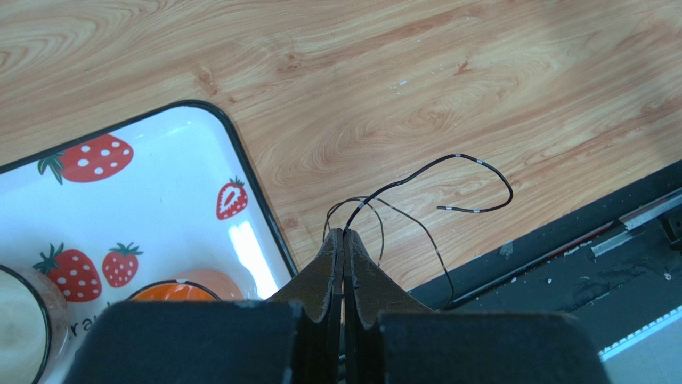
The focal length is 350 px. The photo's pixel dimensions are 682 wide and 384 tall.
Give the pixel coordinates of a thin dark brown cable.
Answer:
(443, 158)

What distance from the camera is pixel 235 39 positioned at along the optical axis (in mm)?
364

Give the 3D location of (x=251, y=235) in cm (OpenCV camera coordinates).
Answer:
(-9.4, 4.0, 34.7)

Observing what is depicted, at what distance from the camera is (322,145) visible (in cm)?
36.8

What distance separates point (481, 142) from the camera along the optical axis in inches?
15.51

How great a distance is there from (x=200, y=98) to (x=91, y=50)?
0.378 feet

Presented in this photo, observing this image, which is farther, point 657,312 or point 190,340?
point 657,312

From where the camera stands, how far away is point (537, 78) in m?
0.409

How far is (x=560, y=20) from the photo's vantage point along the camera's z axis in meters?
0.420

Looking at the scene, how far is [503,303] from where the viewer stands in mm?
381

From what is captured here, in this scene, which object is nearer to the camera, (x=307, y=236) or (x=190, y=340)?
(x=190, y=340)

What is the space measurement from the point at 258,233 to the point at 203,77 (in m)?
0.172

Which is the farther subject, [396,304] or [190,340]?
[396,304]

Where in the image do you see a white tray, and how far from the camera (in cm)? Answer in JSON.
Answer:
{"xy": [160, 200], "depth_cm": 33.9}

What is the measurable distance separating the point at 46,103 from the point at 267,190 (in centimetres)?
22.9

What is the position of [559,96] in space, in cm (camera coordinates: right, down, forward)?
(25.6, -11.9, 41.2)

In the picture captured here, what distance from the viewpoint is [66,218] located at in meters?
0.326

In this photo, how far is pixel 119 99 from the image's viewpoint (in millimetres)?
344

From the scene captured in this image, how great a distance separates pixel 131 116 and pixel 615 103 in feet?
1.818
